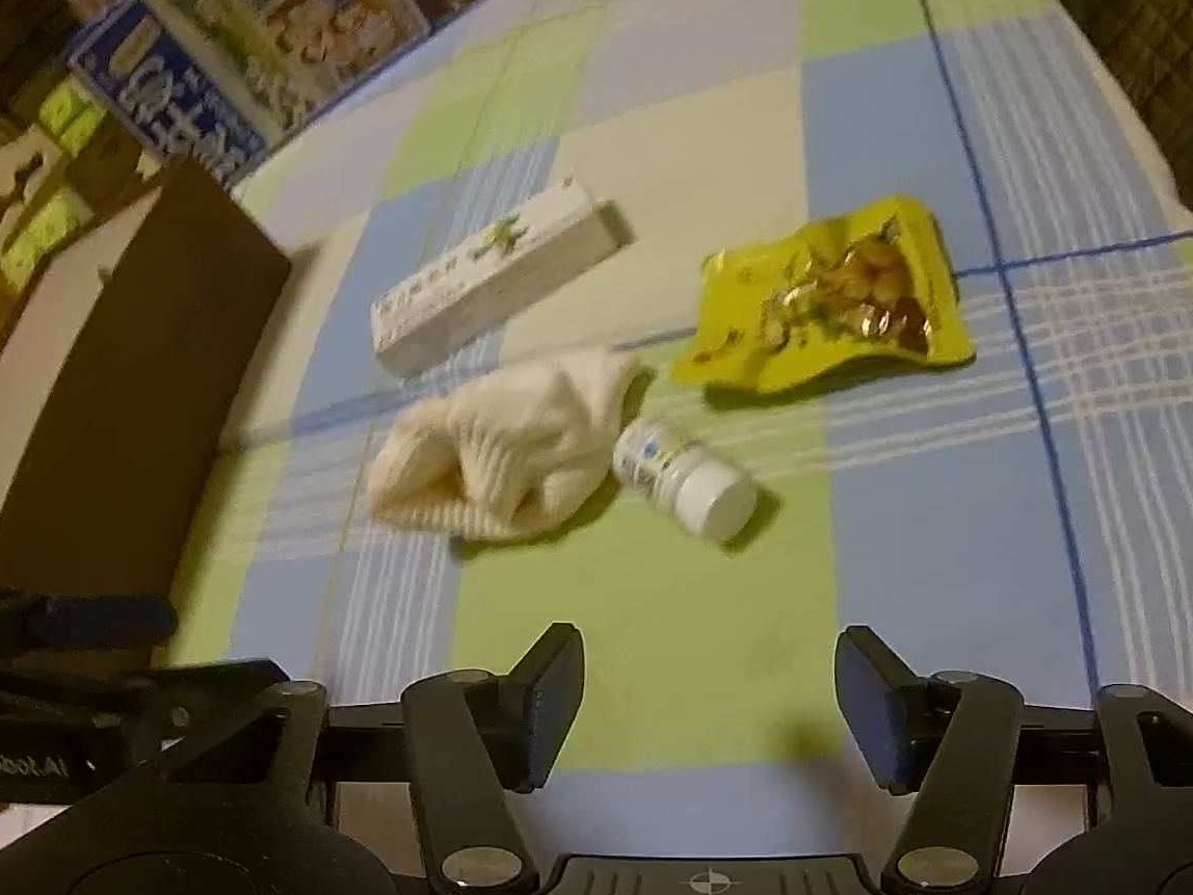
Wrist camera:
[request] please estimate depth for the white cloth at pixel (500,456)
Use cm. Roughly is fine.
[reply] 26 cm
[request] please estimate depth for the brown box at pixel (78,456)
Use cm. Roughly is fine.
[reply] 30 cm
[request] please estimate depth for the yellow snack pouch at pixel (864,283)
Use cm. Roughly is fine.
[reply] 27 cm
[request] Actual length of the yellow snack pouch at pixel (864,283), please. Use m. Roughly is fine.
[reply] 0.10 m
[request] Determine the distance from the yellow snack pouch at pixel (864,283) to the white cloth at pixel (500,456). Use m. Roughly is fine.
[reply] 0.14 m
